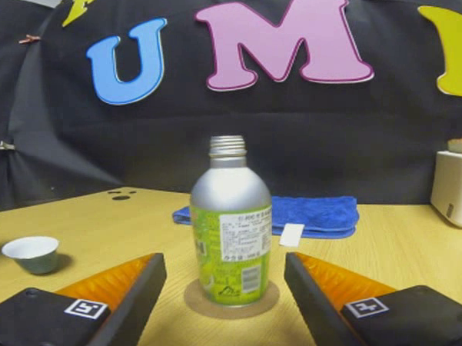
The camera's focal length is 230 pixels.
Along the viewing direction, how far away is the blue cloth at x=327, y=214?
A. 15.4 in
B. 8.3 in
A
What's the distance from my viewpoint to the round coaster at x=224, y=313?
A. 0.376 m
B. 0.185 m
B
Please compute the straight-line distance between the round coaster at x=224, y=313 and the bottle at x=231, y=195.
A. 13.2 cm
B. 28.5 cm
A
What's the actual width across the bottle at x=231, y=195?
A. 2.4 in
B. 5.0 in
A
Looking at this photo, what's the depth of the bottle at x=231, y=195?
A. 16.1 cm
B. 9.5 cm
A
